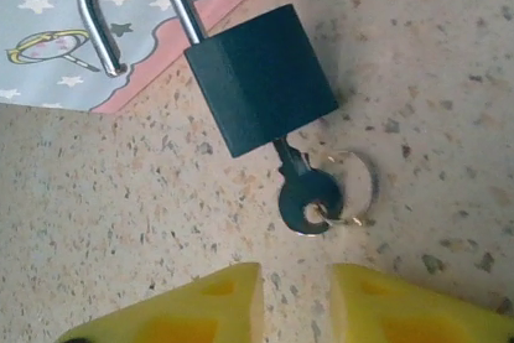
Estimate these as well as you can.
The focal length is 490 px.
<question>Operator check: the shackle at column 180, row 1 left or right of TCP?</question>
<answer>left</answer>
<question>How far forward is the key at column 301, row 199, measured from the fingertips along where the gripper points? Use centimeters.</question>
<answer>around 1.5 cm</answer>
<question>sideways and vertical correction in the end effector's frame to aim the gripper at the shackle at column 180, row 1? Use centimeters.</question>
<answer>left by 2.4 cm, up by 4.8 cm</answer>
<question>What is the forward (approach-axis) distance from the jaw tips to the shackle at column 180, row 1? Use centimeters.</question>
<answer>around 2.9 cm</answer>
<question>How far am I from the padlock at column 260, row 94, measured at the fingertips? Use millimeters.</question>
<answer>around 38 mm</answer>
